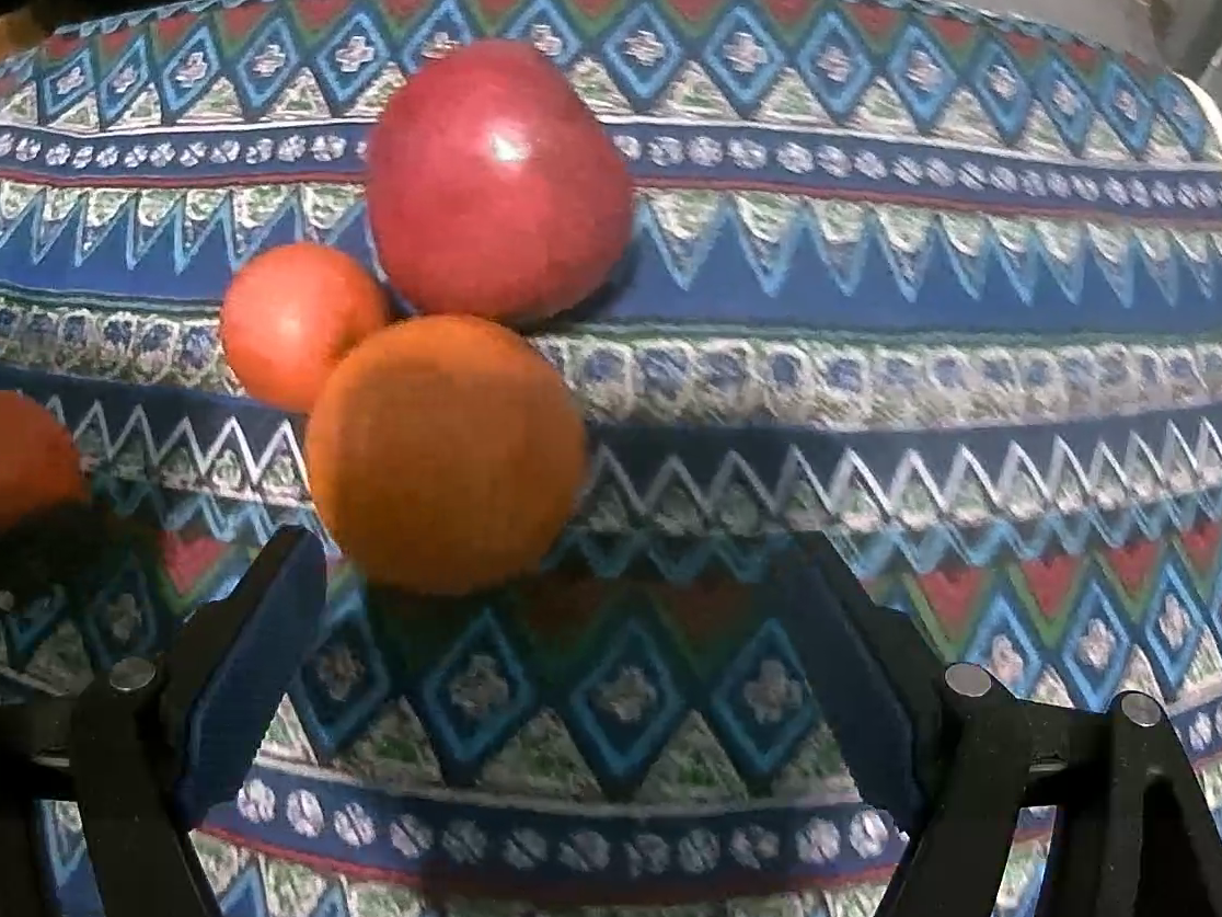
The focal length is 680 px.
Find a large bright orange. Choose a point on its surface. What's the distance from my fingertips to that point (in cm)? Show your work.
Where the fingertips would meet: pixel (554, 548), depth: about 12.9 cm
Large bright orange: pixel (446, 457), depth: about 12.8 cm
Ahead = object depth - fingertip depth = 12.8 - 12.9 = -0.1 cm
Right of the fingertips: about -2.1 cm
Down from the fingertips: about -1.8 cm
Straight-line distance = sqrt(ahead^2 + right^2 + down^2) = sqrt((-0.1)^2 + (-2.1)^2 + (-1.8)^2) = 2.8 cm
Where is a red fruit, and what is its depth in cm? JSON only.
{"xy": [300, 304], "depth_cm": 15.4}
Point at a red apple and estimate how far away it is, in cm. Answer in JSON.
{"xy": [495, 190], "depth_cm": 13.9}
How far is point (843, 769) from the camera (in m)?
0.136
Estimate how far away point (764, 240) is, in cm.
20.0
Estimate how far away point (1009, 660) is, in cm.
14.2
